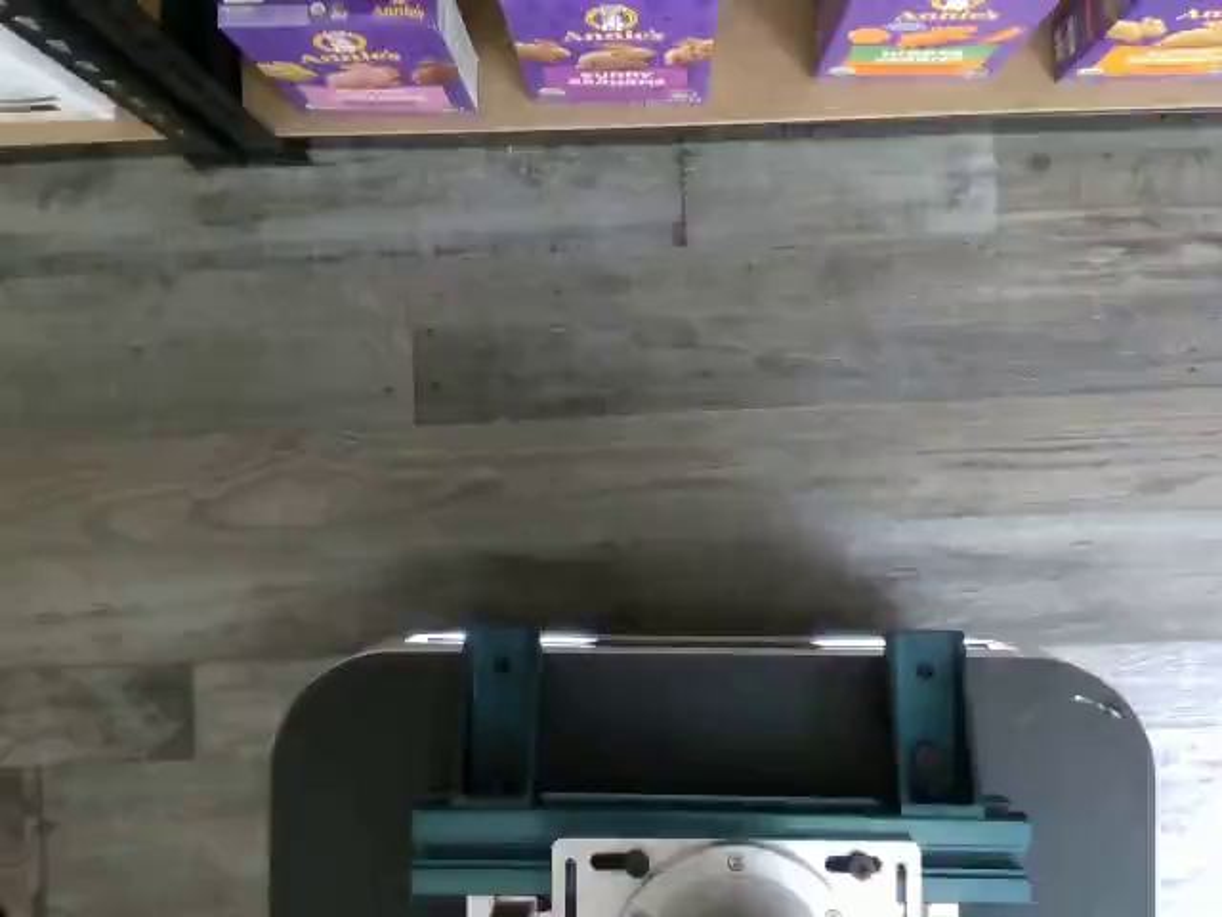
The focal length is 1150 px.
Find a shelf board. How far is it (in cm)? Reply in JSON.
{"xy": [766, 85], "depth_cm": 91.9}
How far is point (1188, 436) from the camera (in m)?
0.976
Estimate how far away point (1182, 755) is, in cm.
96.8
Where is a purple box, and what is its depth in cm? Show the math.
Pixel: (340, 56)
Opposite edges: (251, 57), (476, 57)
Size in the image = 476 − 251 = 225 px
True size ≈ 16.4 cm
Depth = focal length × true size / size in the image = 1150 × 16.4 / 225 = 83.8 cm
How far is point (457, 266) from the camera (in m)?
0.993
